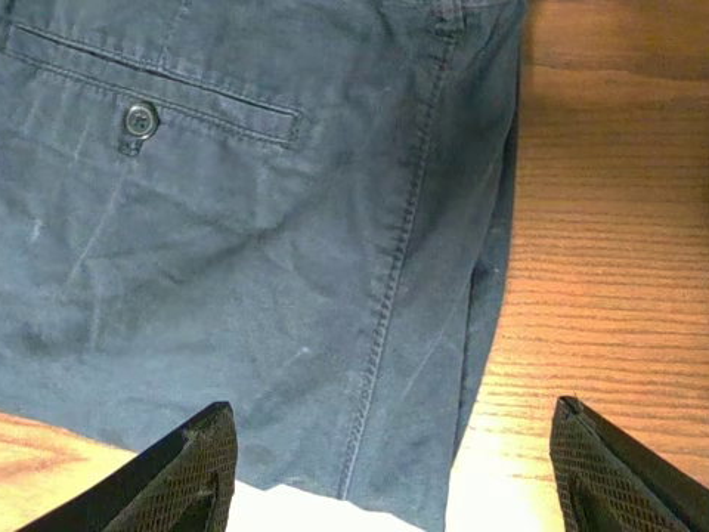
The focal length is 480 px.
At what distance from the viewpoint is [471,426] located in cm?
21.6

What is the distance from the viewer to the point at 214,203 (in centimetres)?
23.6

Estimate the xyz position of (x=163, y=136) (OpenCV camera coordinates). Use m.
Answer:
(-0.092, -0.063, 0.239)

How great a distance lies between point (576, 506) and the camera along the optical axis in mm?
80

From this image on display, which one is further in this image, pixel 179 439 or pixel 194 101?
pixel 194 101

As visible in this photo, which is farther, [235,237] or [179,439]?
[235,237]

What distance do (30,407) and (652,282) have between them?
30.9 centimetres

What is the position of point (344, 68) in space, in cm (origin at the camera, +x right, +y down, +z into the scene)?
(-0.4, -9.1, 22.1)

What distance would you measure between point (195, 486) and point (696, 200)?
218 millimetres

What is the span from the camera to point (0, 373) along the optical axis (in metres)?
0.261

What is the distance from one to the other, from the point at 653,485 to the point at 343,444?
181 millimetres

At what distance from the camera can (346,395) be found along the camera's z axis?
0.739 feet

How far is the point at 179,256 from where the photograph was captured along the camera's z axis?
0.787ft

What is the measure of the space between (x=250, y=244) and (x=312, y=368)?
66 mm

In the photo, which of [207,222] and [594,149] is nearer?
[594,149]

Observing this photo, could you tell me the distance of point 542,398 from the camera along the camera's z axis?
0.687 feet

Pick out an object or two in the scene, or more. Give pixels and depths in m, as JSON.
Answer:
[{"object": "buttoned pocket", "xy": [144, 120], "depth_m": 0.241}]

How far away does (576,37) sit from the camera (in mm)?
202
